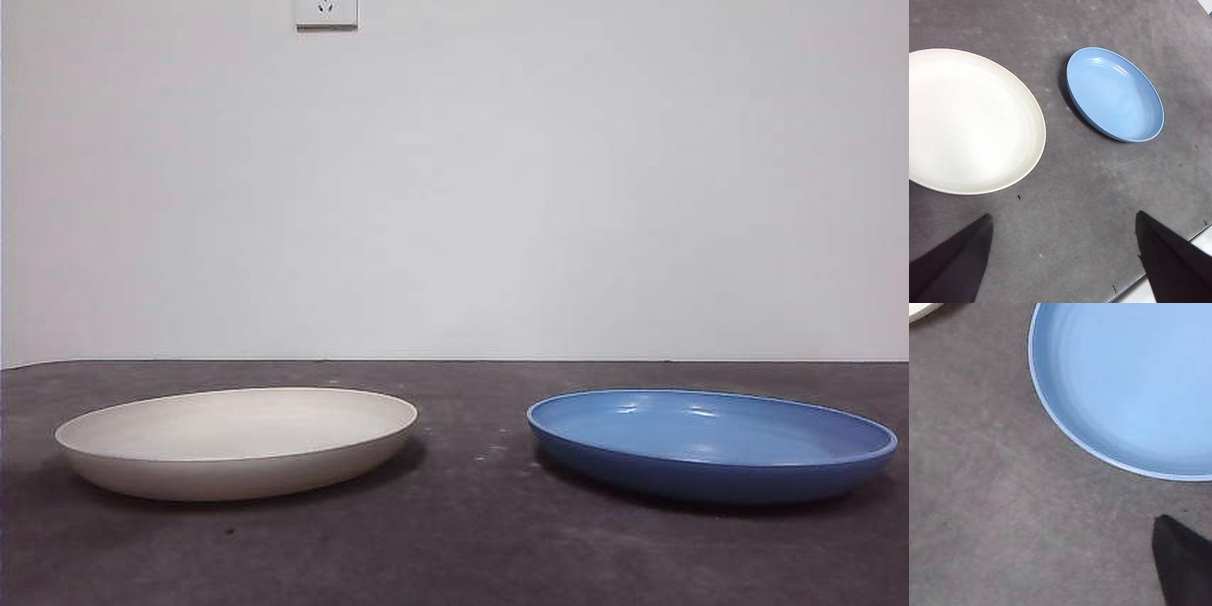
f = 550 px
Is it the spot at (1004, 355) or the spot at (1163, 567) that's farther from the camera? The spot at (1004, 355).
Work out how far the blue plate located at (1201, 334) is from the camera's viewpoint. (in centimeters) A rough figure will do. About 36 centimetres.
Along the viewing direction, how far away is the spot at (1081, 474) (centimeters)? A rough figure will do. About 36 centimetres.
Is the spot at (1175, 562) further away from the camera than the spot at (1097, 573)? No.
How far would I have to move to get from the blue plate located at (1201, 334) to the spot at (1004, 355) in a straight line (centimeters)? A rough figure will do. About 13 centimetres.
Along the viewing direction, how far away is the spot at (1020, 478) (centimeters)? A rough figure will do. About 36 centimetres.
